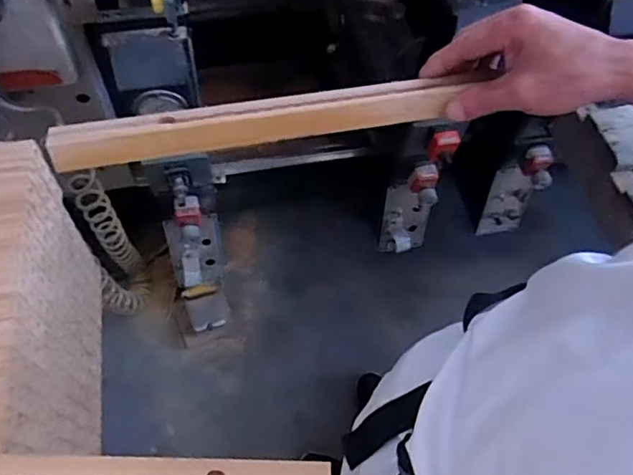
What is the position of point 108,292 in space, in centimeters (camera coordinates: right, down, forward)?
(-52.9, 14.1, 135.7)

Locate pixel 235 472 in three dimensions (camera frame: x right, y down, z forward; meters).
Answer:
(-0.058, 0.167, 0.384)

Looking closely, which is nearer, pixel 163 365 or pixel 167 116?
pixel 167 116

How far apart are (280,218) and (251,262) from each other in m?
0.16

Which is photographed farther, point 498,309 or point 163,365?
point 163,365

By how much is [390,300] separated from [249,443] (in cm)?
57.8

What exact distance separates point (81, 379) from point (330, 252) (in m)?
1.03

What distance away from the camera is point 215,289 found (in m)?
1.53

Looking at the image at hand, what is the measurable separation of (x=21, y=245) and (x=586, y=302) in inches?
18.61

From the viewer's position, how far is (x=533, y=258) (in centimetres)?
171.4

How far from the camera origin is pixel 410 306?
164.8 centimetres

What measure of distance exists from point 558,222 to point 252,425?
1054 mm

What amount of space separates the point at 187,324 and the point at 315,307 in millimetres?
366

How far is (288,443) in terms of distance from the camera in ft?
4.46

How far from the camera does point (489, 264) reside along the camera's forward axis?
1721mm

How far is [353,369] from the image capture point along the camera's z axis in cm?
144.6

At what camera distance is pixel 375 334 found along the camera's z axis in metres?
1.56

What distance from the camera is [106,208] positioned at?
45.59 inches

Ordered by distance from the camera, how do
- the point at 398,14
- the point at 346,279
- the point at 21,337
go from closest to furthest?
the point at 21,337
the point at 398,14
the point at 346,279

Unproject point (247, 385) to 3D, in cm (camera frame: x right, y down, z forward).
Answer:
(-17.9, 38.4, 140.3)

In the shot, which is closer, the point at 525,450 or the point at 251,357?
the point at 525,450

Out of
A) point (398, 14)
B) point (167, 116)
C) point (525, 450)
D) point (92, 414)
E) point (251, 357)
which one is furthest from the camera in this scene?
point (251, 357)

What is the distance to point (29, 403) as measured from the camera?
476mm
